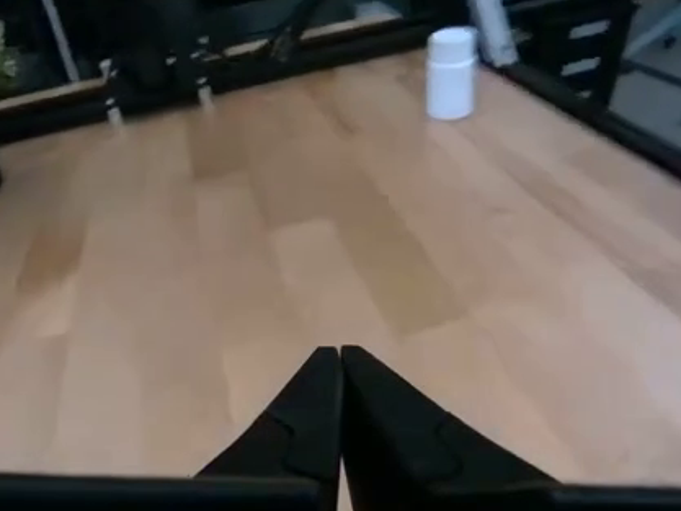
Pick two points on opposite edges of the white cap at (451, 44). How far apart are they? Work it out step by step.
Real span ≈ 3.9 cm
Edge pixels: (428, 44), (476, 44)
Apparent span = 476 - 428 = 48 px
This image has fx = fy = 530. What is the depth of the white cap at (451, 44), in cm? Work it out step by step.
Distance from the camera = focal length · real span / apparent span = 530 · 3.9 / 48 = 43.1 cm
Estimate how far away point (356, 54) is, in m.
0.64
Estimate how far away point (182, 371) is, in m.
0.30
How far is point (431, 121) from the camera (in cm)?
49.2
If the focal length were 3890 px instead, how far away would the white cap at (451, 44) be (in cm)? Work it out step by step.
Distance from the camera = focal length · real span / apparent span = 3890 · 3.9 / 48 = 316.1 cm
